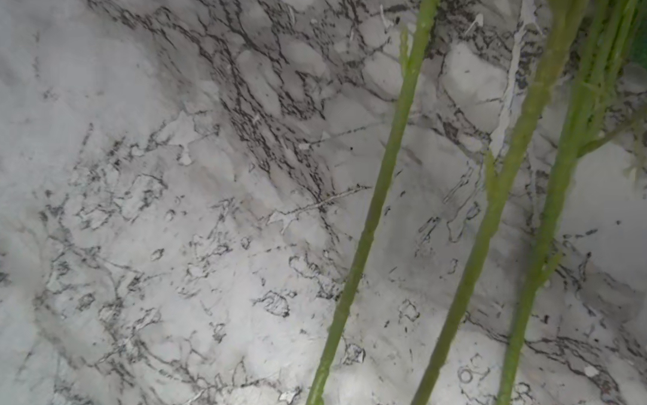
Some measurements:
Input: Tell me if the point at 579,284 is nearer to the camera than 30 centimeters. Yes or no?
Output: yes
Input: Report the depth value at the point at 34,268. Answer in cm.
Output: approx. 19.6 centimeters
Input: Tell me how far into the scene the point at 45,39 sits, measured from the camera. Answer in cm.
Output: approx. 20.8 centimeters
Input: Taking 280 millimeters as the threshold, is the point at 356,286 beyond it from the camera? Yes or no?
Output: no
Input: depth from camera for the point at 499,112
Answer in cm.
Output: approx. 16.1 centimeters
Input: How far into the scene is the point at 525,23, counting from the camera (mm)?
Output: approx. 163 millimeters
